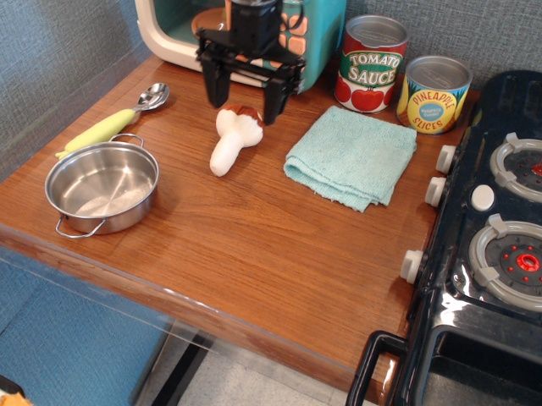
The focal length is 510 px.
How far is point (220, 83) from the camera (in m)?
0.477
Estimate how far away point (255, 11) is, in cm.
39.7
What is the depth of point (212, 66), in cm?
45.4
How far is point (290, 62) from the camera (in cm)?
43.1
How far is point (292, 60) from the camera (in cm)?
43.3
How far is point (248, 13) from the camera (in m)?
0.398
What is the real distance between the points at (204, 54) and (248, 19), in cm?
6.2
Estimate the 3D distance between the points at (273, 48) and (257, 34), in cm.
2.9
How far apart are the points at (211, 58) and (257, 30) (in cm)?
5.6
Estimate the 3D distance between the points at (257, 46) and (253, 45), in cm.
0.4
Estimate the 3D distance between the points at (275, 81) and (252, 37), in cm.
4.1
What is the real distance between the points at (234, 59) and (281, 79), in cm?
5.2
